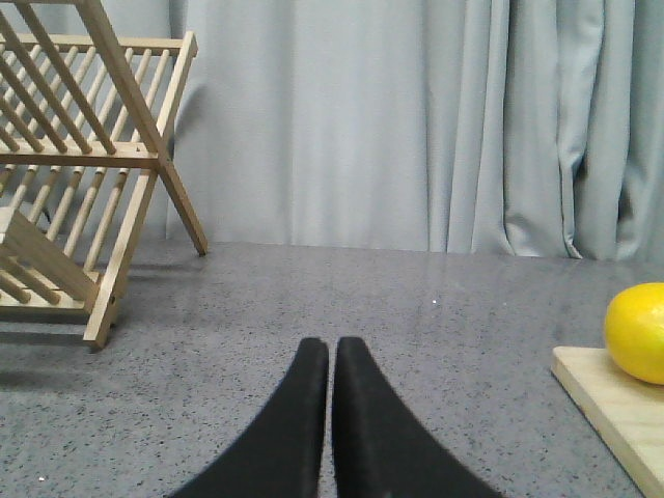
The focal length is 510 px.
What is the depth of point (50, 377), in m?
0.357
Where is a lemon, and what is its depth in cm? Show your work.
Location: (638, 333)
Edge pixels: (633, 286), (633, 377)
Size in the image = 377 - 286 = 91 px
True size: about 5.7 cm
Depth = focal length * true size / size in the image = 510 * 5.7 / 91 = 31.9 cm
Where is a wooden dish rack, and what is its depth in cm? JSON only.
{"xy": [77, 167], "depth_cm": 50.5}
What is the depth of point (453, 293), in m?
0.550
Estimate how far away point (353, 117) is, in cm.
68.9
